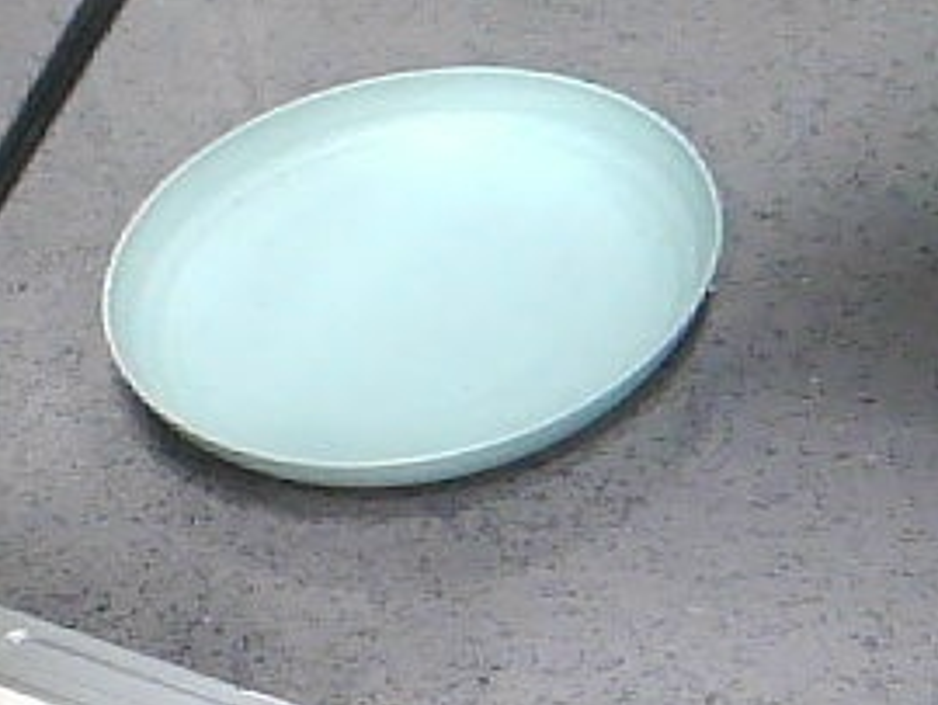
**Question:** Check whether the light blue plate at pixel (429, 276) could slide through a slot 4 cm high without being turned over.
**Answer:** yes

